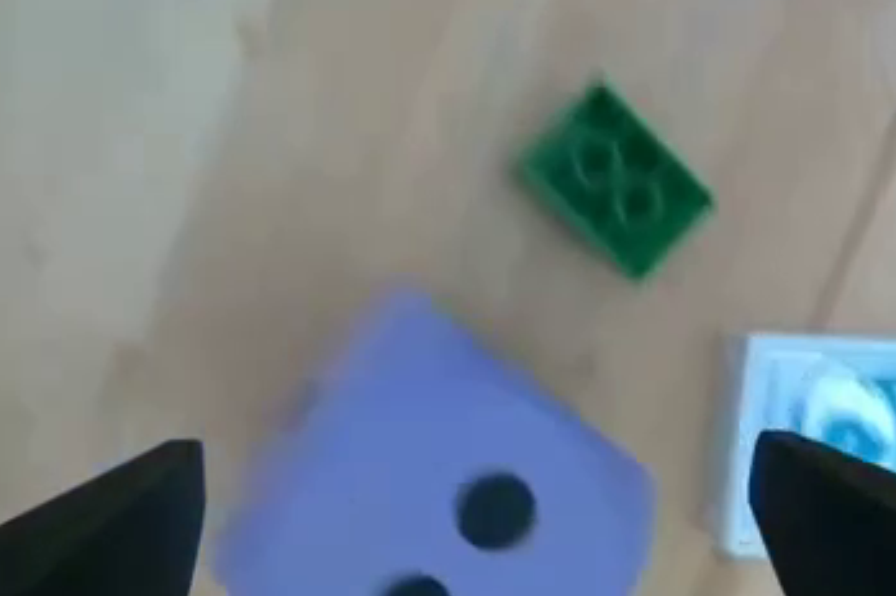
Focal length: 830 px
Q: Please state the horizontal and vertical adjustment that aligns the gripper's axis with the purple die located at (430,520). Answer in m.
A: 0.003 m to the left, 0.043 m down
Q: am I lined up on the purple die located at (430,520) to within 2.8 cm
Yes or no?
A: no
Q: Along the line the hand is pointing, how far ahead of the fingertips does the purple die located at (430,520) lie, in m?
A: 0.052 m
